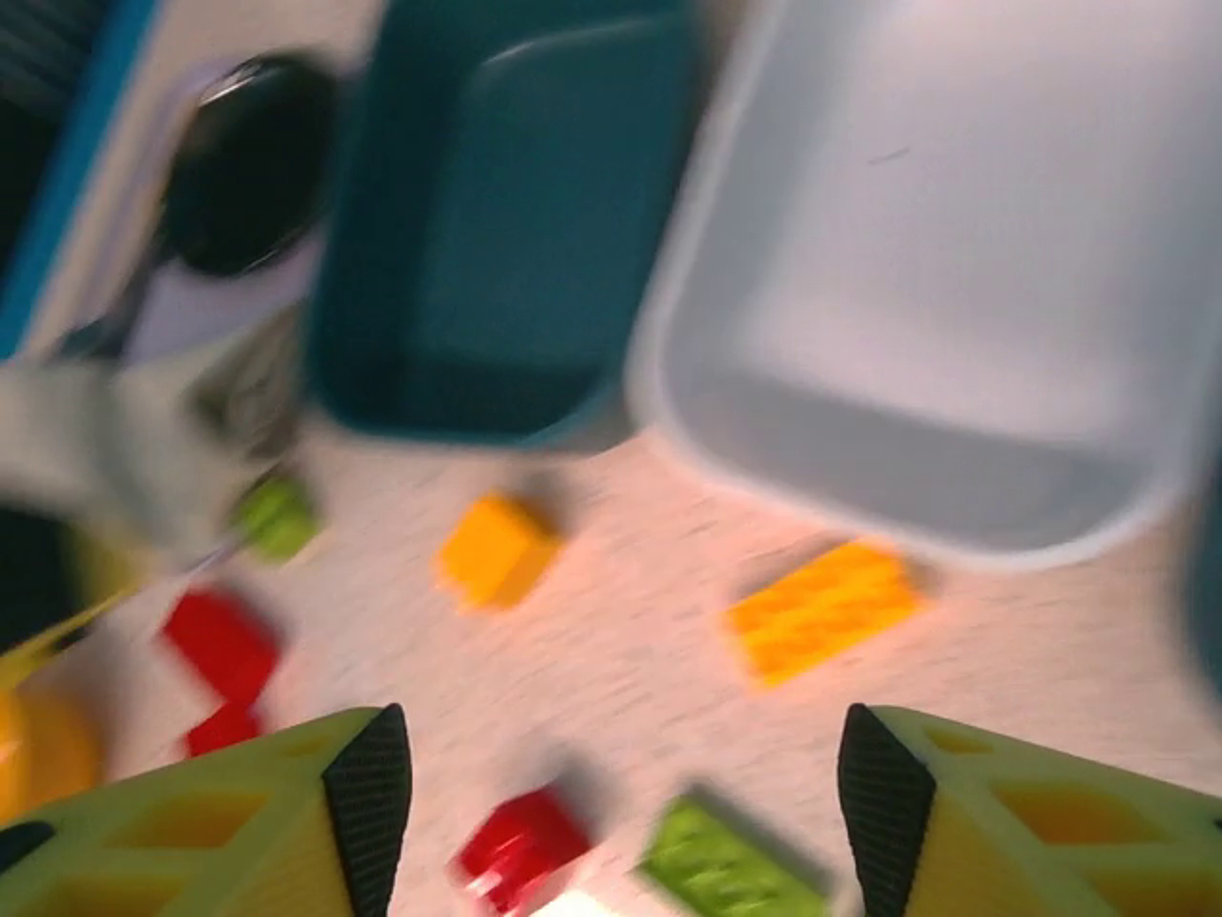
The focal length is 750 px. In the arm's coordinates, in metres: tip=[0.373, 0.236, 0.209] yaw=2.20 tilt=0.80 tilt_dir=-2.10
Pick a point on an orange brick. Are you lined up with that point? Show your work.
Orange brick: at (821, 606)
Going straight down, the gripper lands at: (833, 688)
Error right in the picture ≈ 0.001 m
Error up in the picture ≈ 0.028 m
Picture right, in the arm's axes = (cos(yaw), sin(yaw)) = (cos(2.20), sin(2.20)) = (-0.589, 0.808)
Picture up, in the arm's axes = (-sin(yaw), cos(yaw)) = (-0.808, -0.589)
Move = error right × picture right + error up × picture up = 0.001 × (-0.589, 0.808) + 0.028 × (-0.808, -0.589) = (-0.023, -0.016) m
Goal = tip + move = (0.373, 0.236) + (-0.023, -0.016) = (0.350, 0.220) m
Distance to move = √((-0.023)² + (-0.016)²) = 0.028 m
Lined up (within 0.02 m)? 0.028 ≥ 0.02, so no
